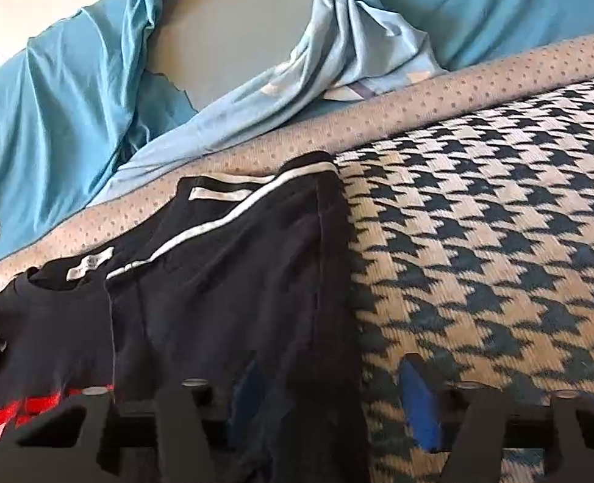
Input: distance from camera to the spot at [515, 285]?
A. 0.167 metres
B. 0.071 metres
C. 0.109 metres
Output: A
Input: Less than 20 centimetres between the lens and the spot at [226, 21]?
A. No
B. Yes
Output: A
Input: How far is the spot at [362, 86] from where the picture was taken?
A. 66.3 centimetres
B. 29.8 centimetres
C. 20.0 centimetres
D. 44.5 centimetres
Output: B
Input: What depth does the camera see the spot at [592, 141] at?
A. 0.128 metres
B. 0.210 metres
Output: B
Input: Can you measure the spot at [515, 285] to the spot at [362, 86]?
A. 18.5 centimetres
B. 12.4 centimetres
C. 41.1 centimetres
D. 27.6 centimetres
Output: A
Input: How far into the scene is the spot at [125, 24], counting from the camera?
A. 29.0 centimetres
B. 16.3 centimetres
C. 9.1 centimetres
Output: A
